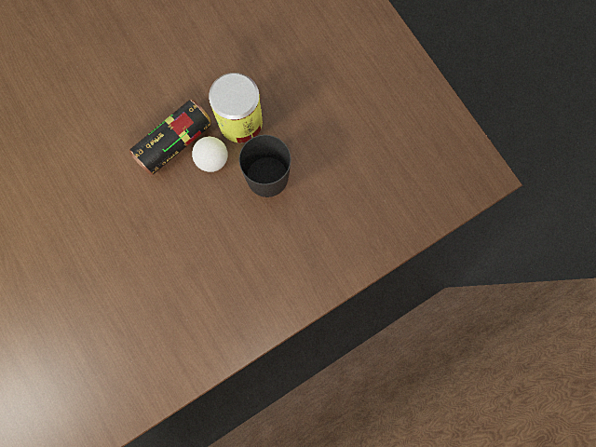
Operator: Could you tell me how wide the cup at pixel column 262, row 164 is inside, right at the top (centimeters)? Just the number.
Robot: 7.4
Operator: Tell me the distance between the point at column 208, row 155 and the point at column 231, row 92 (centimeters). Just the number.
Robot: 10.4
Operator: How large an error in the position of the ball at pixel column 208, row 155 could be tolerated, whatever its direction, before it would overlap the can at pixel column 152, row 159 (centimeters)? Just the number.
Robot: 1.1
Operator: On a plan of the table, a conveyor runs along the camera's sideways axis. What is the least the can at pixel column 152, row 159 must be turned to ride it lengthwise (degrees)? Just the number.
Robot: 43
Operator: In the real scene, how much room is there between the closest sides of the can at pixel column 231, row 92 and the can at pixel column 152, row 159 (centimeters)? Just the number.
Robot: 1.0
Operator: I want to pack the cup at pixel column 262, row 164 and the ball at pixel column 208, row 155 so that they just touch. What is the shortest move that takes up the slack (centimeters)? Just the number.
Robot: 3.3
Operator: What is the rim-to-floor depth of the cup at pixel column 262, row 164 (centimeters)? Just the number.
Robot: 9.5
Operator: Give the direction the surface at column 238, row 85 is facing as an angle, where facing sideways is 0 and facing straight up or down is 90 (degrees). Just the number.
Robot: 90
